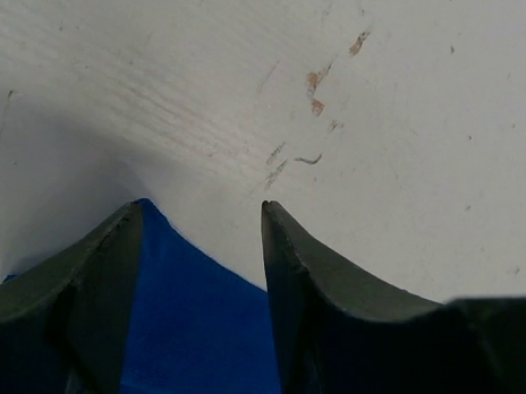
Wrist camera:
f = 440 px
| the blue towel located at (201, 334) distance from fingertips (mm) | 100 |
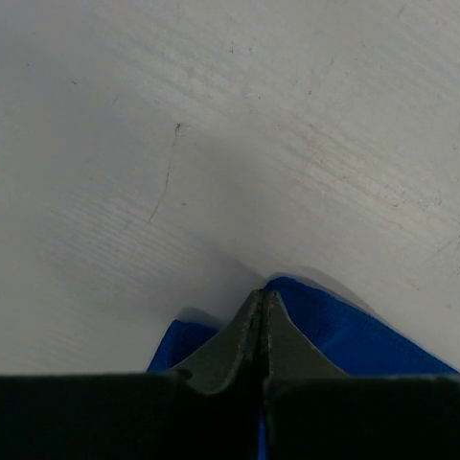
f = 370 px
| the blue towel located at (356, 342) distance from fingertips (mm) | 47 |
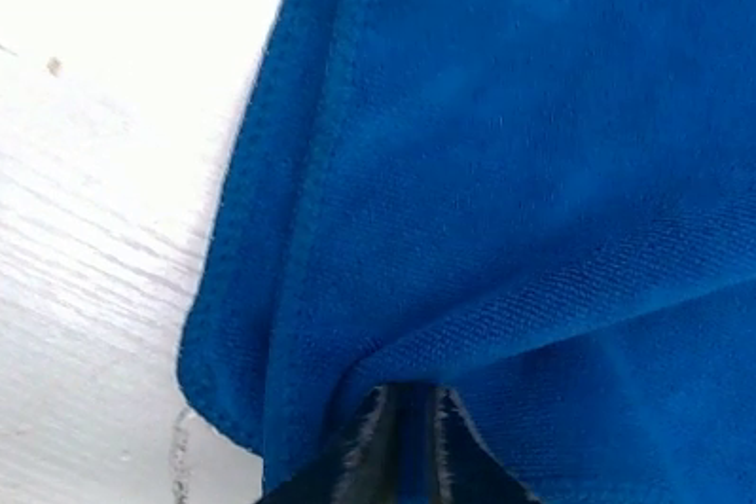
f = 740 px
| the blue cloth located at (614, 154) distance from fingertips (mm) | 67 |
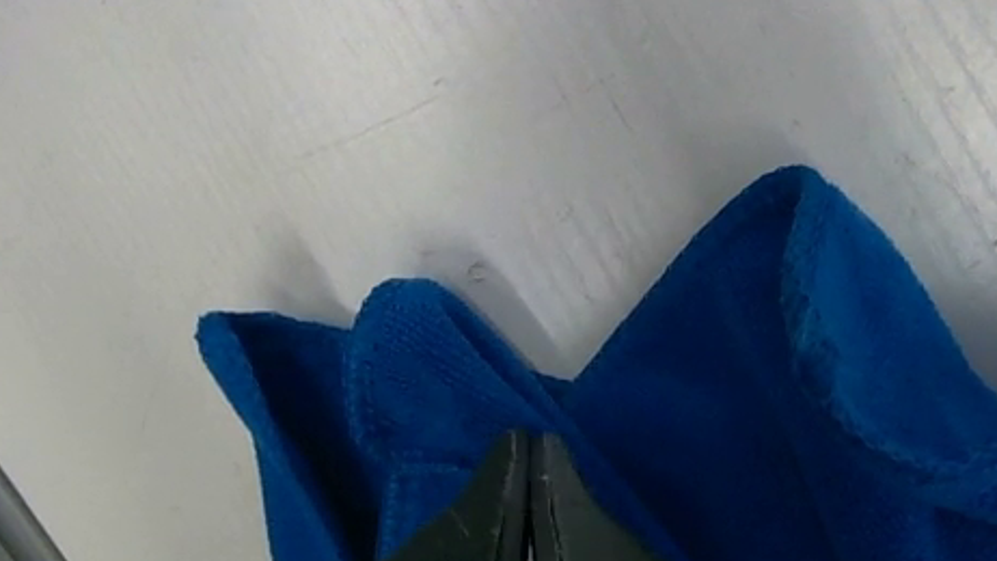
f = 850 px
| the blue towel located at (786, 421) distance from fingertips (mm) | 45 |
